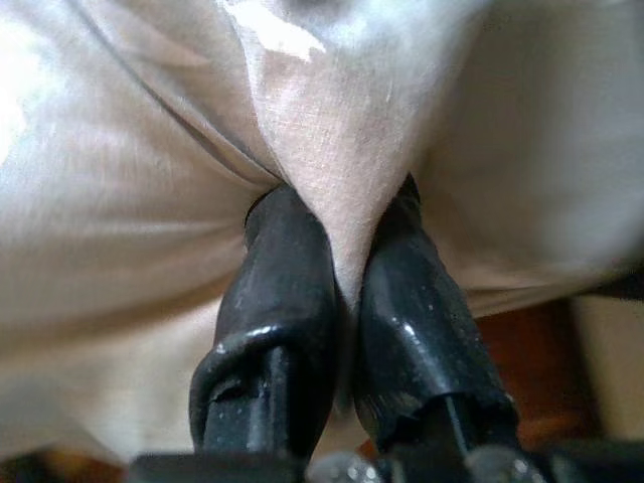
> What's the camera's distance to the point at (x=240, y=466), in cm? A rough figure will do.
It's roughly 5 centimetres from the lens.
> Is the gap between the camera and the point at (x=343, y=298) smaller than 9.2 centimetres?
Yes.
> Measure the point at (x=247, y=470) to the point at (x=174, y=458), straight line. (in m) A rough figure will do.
~0.01 metres
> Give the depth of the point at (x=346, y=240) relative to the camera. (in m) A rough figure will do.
Close to 0.06 metres.
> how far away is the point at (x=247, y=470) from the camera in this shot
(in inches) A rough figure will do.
2 inches or so.
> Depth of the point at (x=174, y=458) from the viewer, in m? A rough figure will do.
I'd estimate 0.05 metres.
